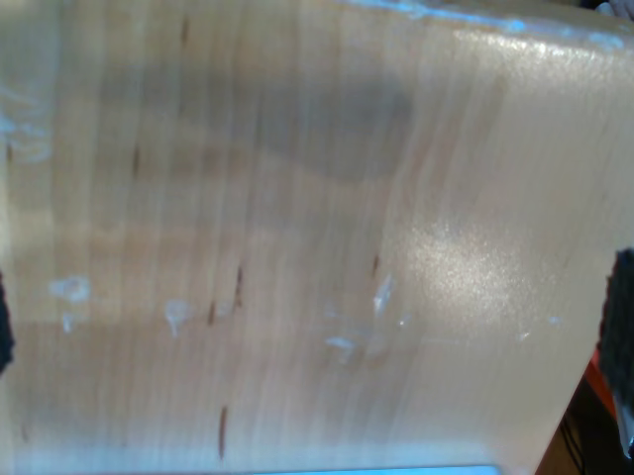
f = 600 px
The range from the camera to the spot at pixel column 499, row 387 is 15cm.
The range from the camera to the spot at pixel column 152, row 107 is 10cm.
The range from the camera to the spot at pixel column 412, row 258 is 13cm.
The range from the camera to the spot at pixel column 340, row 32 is 10cm.
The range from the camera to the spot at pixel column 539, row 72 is 11cm.
